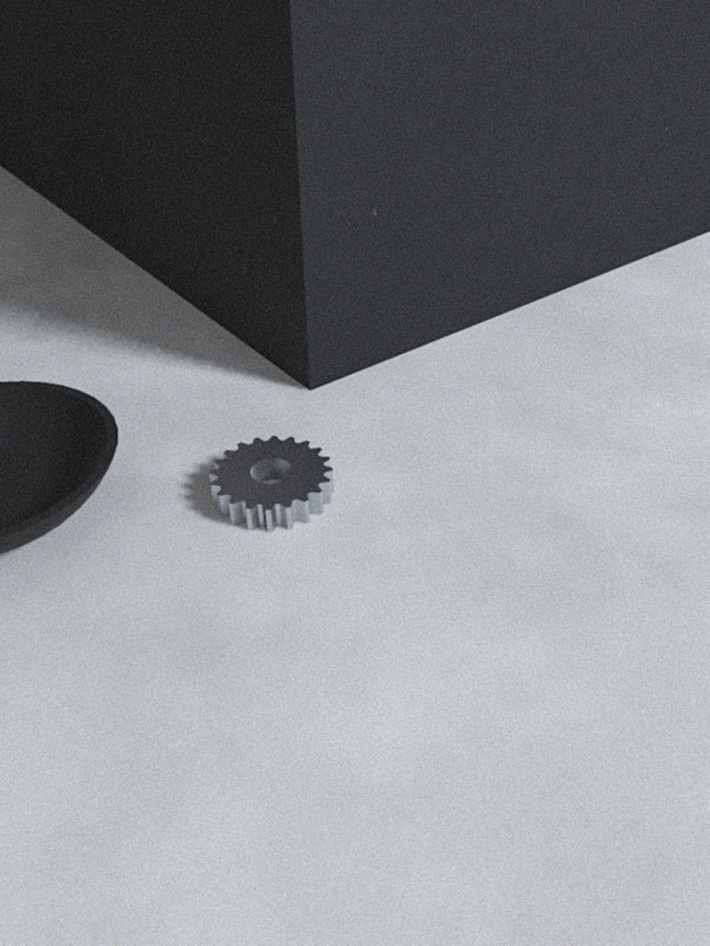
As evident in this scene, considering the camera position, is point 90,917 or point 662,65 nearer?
point 90,917

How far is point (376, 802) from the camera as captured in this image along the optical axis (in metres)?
0.16

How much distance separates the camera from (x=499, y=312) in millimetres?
328

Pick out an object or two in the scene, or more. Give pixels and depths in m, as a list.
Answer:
- gear (272,499): 0.225 m

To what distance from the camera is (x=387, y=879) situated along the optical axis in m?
0.15

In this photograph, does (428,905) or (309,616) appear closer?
(428,905)

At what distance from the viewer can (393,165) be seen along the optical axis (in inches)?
10.22

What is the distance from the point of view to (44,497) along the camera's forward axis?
0.766 feet

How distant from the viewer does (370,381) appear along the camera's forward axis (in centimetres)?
29.0

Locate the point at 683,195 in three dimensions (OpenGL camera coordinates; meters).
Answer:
(0.148, 0.125, -0.368)

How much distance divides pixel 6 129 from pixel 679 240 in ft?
1.19

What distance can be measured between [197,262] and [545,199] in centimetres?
13.6

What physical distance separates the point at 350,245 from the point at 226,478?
0.291 feet

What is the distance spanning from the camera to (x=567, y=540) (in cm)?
22.2

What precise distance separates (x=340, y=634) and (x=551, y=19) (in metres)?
0.21

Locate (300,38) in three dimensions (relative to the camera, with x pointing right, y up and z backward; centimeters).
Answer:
(-1.5, 11.7, -22.0)

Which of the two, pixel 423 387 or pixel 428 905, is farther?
pixel 423 387

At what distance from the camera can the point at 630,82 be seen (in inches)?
12.19
